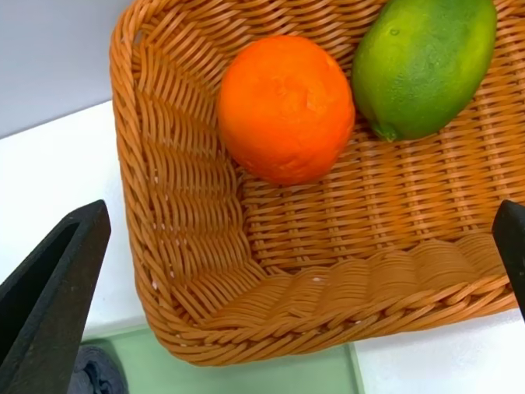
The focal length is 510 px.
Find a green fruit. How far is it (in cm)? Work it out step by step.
Pixel: (426, 46)
Opposite edges: (376, 21), (476, 89)
Apparent size = sqrt((476 - 376)^2 + (89 - 21)^2) = 121 px
Real size: about 5.8 cm
Distance from the camera = focal length * real size / apparent size = 510 * 5.8 / 121 = 24.4 cm
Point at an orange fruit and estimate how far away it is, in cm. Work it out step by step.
Pixel: (285, 100)
Opposite edges: (226, 70), (343, 148)
Apparent size = sqrt((343 - 226)^2 + (148 - 70)^2) = 141 px
Real size: about 6.9 cm
Distance from the camera = focal length * real size / apparent size = 510 * 6.9 / 141 = 25.0 cm
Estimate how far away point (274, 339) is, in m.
0.220
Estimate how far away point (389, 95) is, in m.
0.245
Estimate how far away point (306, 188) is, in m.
0.300
